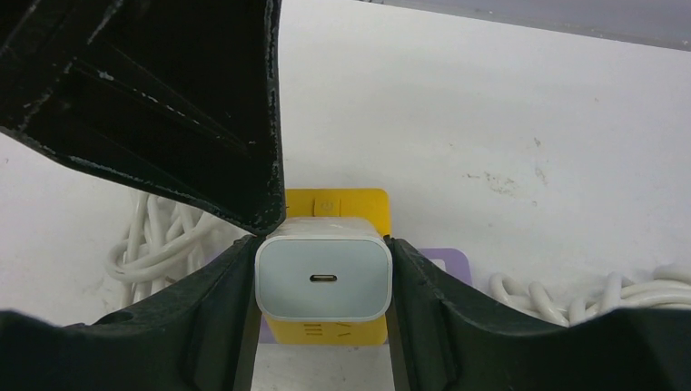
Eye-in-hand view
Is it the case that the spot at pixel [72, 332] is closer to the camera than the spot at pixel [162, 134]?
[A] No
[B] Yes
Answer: B
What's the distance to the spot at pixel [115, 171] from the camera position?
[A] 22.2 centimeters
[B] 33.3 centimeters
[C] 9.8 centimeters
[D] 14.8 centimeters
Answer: C
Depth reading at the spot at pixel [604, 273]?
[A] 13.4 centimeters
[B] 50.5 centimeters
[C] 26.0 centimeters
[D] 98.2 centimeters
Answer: C
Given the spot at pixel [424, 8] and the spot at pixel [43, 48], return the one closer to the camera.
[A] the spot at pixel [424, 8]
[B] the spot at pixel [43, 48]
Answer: B
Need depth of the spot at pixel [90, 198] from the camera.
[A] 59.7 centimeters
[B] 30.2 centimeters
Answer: B
